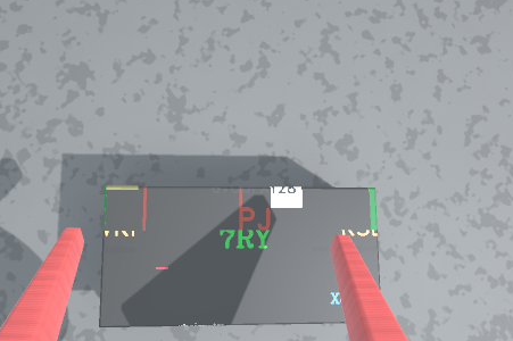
**Question:** how far left-right is the box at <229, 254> relative to the hand
**Answer:** right: 0.8 centimeters

**Question:** how far left-right is the point at <239, 332> relative to the hand
**Answer:** right: 1.5 centimeters

**Question:** Please report the distance between the lens and the box.
**Answer:** 16.8 centimeters

**Question:** What is the remaining forward travel for the fingers to reach the point at <239, 332>?
**Answer:** 0.8 centimeters

